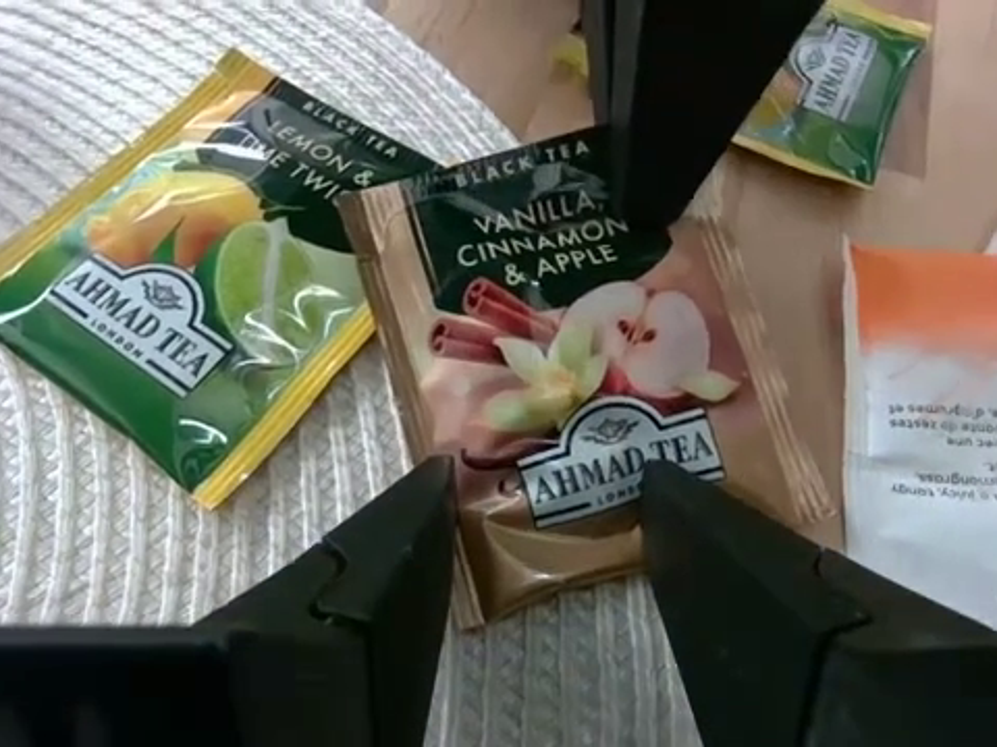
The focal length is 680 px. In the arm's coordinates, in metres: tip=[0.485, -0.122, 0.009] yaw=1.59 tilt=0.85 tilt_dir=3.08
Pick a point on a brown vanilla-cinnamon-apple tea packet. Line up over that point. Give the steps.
Brown vanilla-cinnamon-apple tea packet: pixel (580, 395)
Spot straight below the gripper: (560, 496)
Error right in the picture ≈ 0.002 m
Error up in the picture ≈ 0.015 m
Picture right, in the arm's axes = (cos(yaw), sin(yaw)) = (cos(1.59), sin(1.59)) = (-0.019, 1.000)
Picture up, in the arm's axes = (-sin(yaw), cos(yaw)) = (-1.000, -0.019)
Move = error right · picture right + error up · picture up = 0.002 · (-0.019, 1.000) + 0.015 · (-1.000, -0.019) = (-0.015, 0.002) m
Goal = tip + move = (0.485, -0.122) + (-0.015, 0.002) = (0.470, -0.120) m
Length of the move = √((-0.015)² + 0.002²) = 0.015 m
Lined up already (within 0.02 m)? 0.015 < 0.02, so yes
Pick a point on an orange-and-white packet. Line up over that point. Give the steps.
Orange-and-white packet: pixel (993, 416)
Spot straight below the gripper: (560, 496)
Error right in the picture ≈ 0.074 m
Error up in the picture ≈ 0.014 m
Picture right, in the arm's axes = (cos(yaw), sin(yaw)) = (cos(1.59), sin(1.59)) = (-0.019, 1.000)
Picture up, in the arm's axes = (-sin(yaw), cos(yaw)) = (-1.000, -0.019)
Move = error right · picture right + error up · picture up = 0.074 · (-0.019, 1.000) + 0.014 · (-1.000, -0.019) = (-0.015, 0.074) m
Goal = tip + move = (0.485, -0.122) + (-0.015, 0.074) = (0.470, -0.048) m
Length of the move = √((-0.015)² + 0.074²) = 0.076 m
Lined up already (within 0.02 m)? 0.076 ≥ 0.02, so no
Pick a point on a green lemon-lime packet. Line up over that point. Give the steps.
Green lemon-lime packet: pixel (185, 270)
Spot straight below the gripper: (560, 496)
Error right in the picture ≈ -0.065 m
Error up in the picture ≈ 0.037 m
Picture right, in the arm's axes = (cos(yaw), sin(yaw)) = (cos(1.59), sin(1.59)) = (-0.019, 1.000)
Picture up, in the arm's axes = (-sin(yaw), cos(yaw)) = (-1.000, -0.019)
Move = error right · picture right + error up · picture up = -0.065 · (-0.019, 1.000) + 0.037 · (-1.000, -0.019) = (-0.036, -0.066) m
Goal = tip + move = (0.485, -0.122) + (-0.036, -0.066) = (0.449, -0.188) m
Length of the move = √((-0.036)² + (-0.066)²) = 0.075 m
Lined up already (within 0.02 m)? 0.075 ≥ 0.02, so no
